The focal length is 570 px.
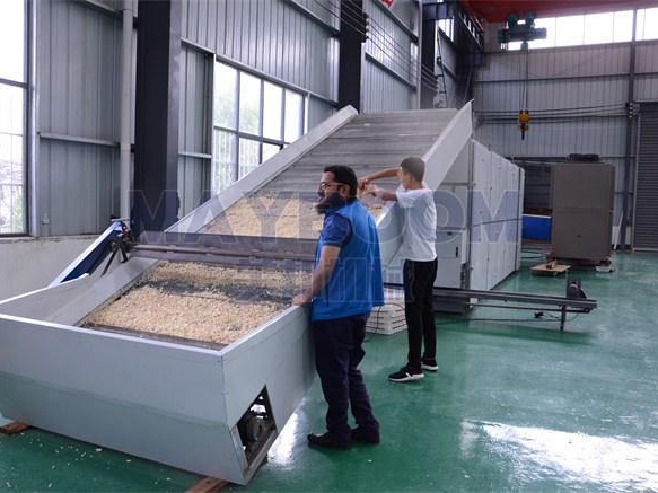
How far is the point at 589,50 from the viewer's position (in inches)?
750

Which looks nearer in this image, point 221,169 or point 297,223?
point 297,223

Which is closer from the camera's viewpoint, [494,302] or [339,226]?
[339,226]

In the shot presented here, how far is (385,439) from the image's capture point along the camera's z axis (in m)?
3.50

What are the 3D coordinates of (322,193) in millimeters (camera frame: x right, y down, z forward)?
(-40, -315, 3355)

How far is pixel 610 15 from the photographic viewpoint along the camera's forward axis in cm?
1881

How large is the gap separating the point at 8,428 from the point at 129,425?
1046 mm

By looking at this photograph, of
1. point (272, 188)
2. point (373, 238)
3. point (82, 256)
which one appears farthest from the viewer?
point (272, 188)

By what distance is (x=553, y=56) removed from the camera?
1951cm

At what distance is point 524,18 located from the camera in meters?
10.7

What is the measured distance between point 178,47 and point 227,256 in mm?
3941

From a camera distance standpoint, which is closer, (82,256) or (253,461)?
(253,461)

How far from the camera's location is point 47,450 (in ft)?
10.5

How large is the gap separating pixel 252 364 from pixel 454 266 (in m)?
4.70

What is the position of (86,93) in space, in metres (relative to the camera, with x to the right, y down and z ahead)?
(-2.77, -1.75, 6.42)

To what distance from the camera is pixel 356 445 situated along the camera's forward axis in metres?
3.40

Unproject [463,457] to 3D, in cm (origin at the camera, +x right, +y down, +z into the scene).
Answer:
(78, 122, 329)

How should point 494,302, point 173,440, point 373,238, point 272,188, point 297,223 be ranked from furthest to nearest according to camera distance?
point 494,302 → point 272,188 → point 297,223 → point 373,238 → point 173,440

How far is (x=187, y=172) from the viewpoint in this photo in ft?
26.0

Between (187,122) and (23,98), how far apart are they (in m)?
2.35

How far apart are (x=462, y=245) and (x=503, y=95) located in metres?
15.1

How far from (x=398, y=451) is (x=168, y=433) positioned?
136cm

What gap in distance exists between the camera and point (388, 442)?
346 centimetres
